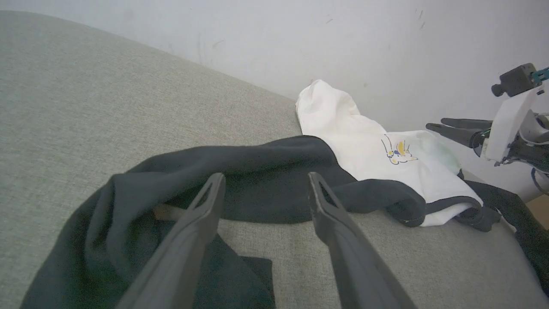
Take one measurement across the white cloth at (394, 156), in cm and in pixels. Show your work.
Actual span ≈ 26.2 cm
Opposite edges: (302, 90), (466, 208)
Apparent span = sqrt((466 - 302)^2 + (208 - 90)^2) = 202 px
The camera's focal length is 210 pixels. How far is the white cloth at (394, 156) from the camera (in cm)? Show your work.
Depth = focal length * actual span / apparent span = 210 * 26.2 / 202 = 27.2 cm
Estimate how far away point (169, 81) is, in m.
0.260
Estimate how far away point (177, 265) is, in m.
0.060
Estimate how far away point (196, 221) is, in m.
0.076
